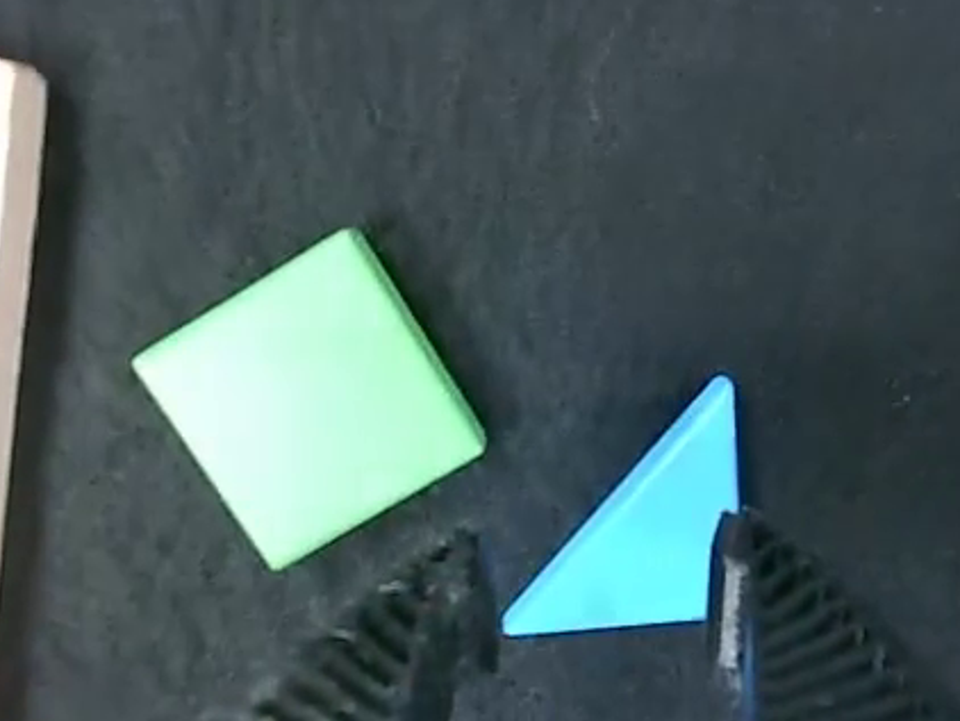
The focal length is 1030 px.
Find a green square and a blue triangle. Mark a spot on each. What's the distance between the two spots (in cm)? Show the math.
Green square: pixel (305, 392), depth ≈ 13.9 cm
Blue triangle: pixel (635, 562), depth ≈ 14.5 cm
Difference in the image plane ≈ 5.1 cm
Depth difference = 14.5 - 13.9 = 0.6 cm
Straight-line distance = sqrt(difference in the image plane^2 + depth difference^2) = sqrt(5.1^2 + 0.6^2) = 5.1 cm
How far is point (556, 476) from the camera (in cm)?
15.1
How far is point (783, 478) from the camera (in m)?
0.15
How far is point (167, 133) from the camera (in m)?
0.14
